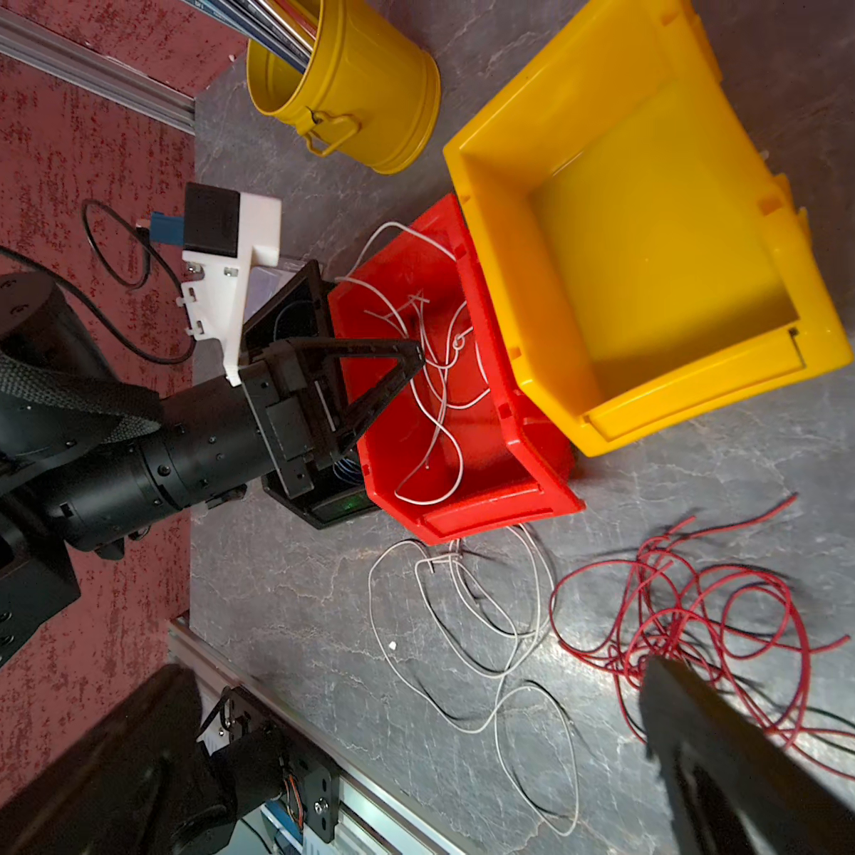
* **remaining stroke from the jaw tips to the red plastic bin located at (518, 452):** 6.1 inches
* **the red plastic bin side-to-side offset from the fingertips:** right by 2.1 inches
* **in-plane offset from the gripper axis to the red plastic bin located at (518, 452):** right by 2.1 inches; down by 1.6 inches
